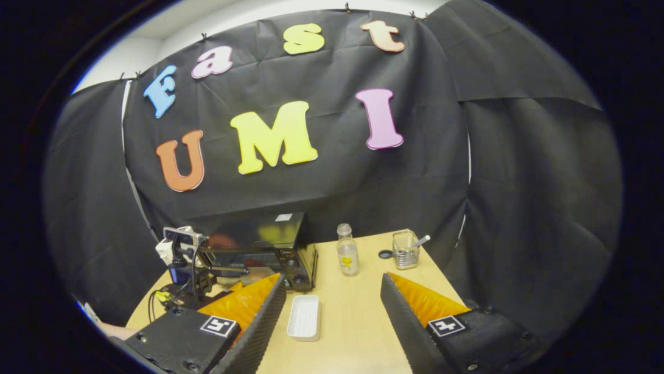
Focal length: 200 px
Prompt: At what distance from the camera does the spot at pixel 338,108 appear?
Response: 769 millimetres

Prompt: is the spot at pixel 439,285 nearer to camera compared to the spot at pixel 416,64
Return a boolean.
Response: true

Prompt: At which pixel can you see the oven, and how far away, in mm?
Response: 266,233, 544 millimetres

